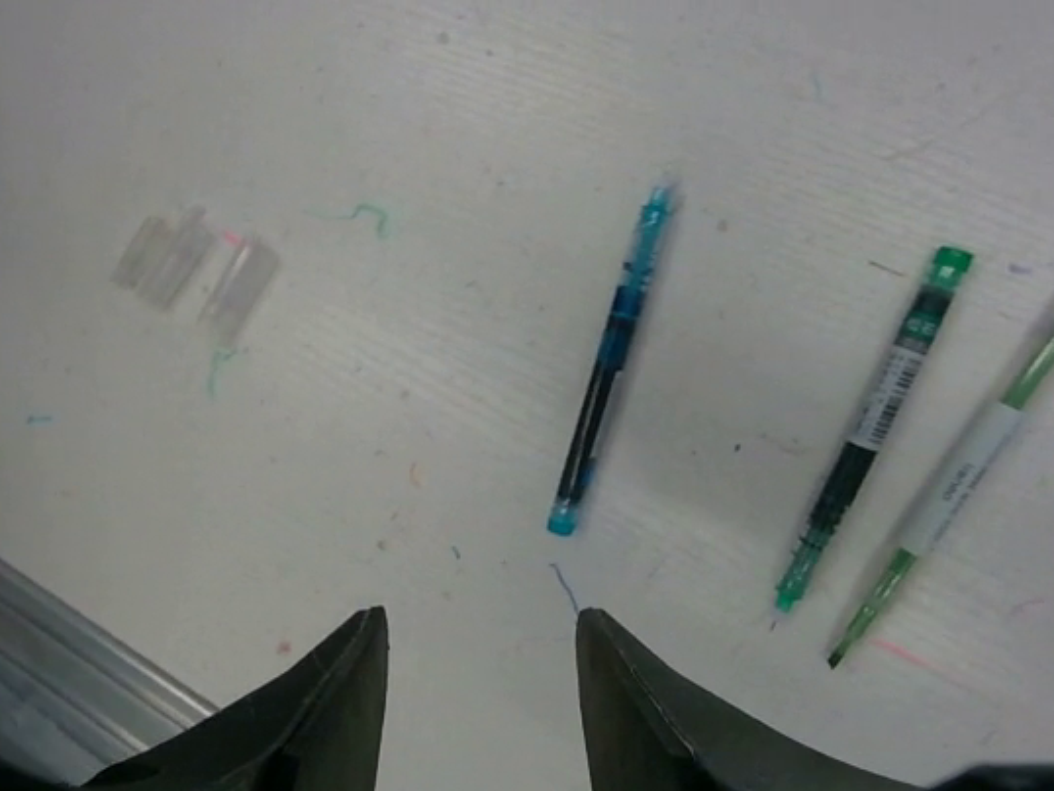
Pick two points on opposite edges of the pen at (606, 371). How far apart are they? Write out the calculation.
Physical span ≈ 11.7 cm
Opposite edges: (556, 532), (667, 181)
Apparent span = √((667 - 556)² + (532 - 181)²) = 368 px
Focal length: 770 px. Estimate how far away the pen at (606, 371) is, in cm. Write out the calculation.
Depth = focal length · physical span / apparent span = 770 · 11.7 / 368 = 24.5 cm
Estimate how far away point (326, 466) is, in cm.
30.2
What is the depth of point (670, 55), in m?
0.23
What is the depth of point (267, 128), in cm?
28.1
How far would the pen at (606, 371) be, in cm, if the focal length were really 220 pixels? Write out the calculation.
Depth = focal length · physical span / apparent span = 220 · 11.7 / 368 = 7.0 cm
